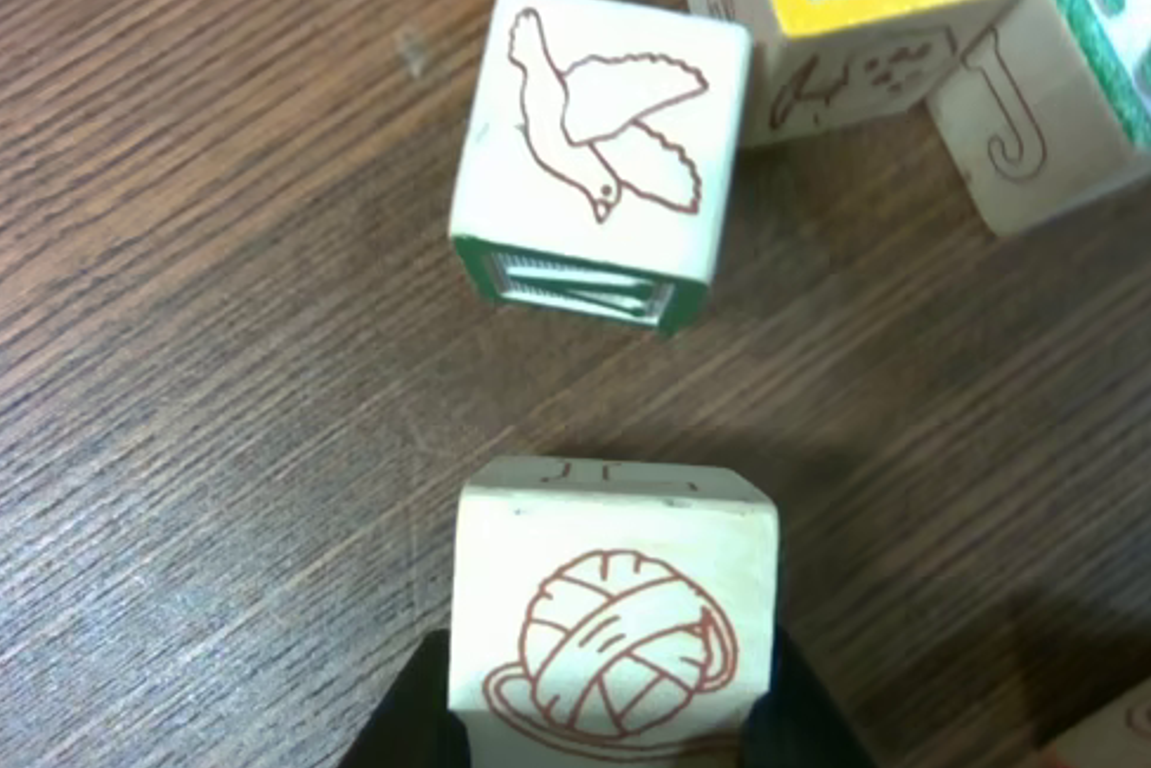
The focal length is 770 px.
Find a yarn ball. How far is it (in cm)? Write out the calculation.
Position in the image: (615, 646)
Edges: (531, 685), (709, 596)
Size in the image = sqrt((709 - 531)**2 + (685 - 596)**2) = 199 px
Physical size ~ 2.0 cm
Depth = focal length * physical size / size in the image = 770 * 2.0 / 199 = 7.7 cm
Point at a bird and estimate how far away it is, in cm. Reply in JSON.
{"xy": [603, 116], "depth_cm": 8.3}
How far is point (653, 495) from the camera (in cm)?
7.8
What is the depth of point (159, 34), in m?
0.12
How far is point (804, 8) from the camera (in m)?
0.09
